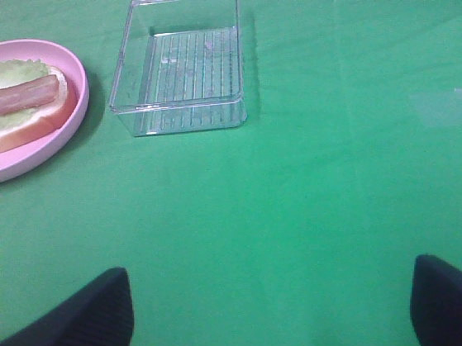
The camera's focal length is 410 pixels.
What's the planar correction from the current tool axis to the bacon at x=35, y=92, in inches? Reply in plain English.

Lining up the fingers on the bacon at x=35, y=92 means moving them 9.3 in to the left and 0.1 in up.

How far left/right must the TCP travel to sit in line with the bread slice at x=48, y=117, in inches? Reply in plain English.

Seen from the wrist camera, the bread slice at x=48, y=117 is offset from the fingertips by 8.7 in to the left.

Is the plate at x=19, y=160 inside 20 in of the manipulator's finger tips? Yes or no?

Yes

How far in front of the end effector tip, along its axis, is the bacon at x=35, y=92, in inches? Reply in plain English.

The fingertips would draw even with the bacon at x=35, y=92 after a forward move of 14.0 in.

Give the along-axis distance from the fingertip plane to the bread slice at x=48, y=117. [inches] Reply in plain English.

Only counting the approach direction, the bread slice at x=48, y=117 is forward of the fingertip plane by 13.3 in.

